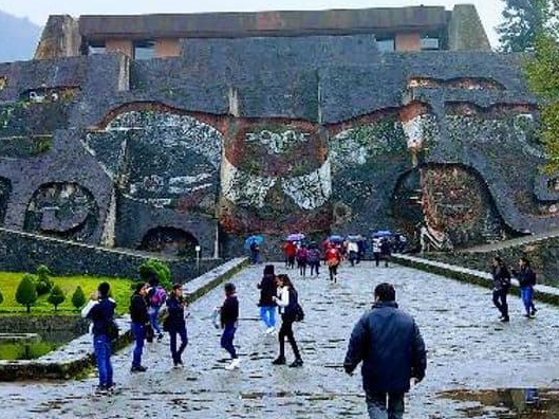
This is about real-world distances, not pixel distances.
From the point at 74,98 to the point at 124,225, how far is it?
27.0ft

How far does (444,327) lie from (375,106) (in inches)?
1105

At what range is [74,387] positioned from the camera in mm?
12747

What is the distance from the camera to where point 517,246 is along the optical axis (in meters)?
37.5

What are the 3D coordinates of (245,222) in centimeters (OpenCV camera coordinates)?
(-141, 54, 4349)

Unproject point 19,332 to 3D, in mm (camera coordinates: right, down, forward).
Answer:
(-6596, 3115, 26492)

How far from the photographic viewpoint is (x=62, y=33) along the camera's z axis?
57850mm

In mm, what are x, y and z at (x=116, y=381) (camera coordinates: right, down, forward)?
(-2066, 2175, 13269)

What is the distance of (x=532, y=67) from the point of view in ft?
69.5

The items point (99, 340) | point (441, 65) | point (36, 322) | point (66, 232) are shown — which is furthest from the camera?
point (441, 65)

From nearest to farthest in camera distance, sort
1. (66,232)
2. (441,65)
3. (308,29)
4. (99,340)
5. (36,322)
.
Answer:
(99,340), (36,322), (66,232), (441,65), (308,29)

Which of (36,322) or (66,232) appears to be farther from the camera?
(66,232)

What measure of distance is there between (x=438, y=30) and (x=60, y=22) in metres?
21.2

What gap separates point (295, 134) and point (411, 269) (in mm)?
12336

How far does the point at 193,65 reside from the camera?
168ft

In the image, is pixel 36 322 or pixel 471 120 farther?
pixel 471 120

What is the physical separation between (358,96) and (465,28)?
1268 cm

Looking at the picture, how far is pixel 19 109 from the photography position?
156 ft

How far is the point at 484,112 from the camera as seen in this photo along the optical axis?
45.5 metres

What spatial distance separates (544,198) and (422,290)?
54.7 ft

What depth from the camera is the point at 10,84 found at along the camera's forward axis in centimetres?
4967

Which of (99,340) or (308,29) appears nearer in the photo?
(99,340)

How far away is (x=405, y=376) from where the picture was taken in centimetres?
802
